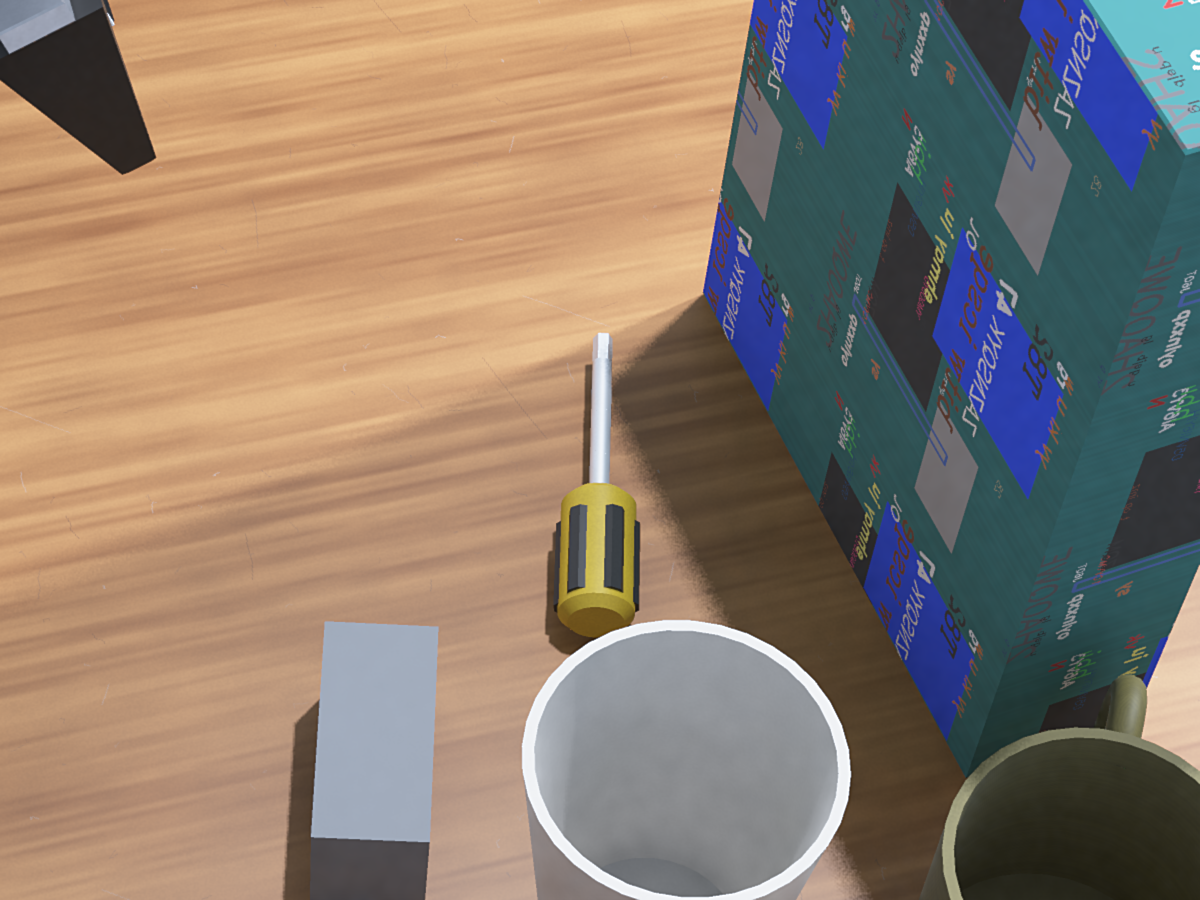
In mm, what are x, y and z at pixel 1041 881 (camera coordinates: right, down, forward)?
(126, 123, 922)

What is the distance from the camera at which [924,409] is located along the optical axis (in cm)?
89.4

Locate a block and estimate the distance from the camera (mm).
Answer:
(374, 762), 885 mm

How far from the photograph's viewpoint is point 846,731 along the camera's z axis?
0.950m

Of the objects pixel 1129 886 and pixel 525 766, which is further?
pixel 1129 886

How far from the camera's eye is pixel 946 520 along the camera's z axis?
90.2cm

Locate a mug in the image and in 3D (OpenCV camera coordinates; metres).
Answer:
(1075, 816), at (0.131, 0.101, 0.895)

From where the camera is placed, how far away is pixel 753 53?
939 mm

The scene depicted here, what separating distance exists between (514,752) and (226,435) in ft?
0.459

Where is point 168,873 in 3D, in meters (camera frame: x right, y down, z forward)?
(-0.121, 0.118, 0.906)

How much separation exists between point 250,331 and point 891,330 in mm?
223

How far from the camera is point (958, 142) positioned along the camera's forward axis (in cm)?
82.4

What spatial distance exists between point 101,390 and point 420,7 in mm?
191

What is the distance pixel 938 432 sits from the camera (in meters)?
0.890

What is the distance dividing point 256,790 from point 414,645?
0.064m

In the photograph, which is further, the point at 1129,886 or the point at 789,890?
the point at 1129,886

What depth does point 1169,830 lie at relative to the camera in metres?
0.879

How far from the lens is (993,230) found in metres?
0.819
